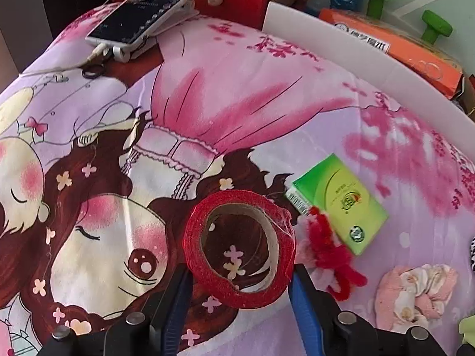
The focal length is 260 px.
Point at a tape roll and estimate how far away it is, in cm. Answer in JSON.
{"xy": [272, 218], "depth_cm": 12.2}
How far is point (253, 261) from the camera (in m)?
0.16
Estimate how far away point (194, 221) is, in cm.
11.8
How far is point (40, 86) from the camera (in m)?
0.17
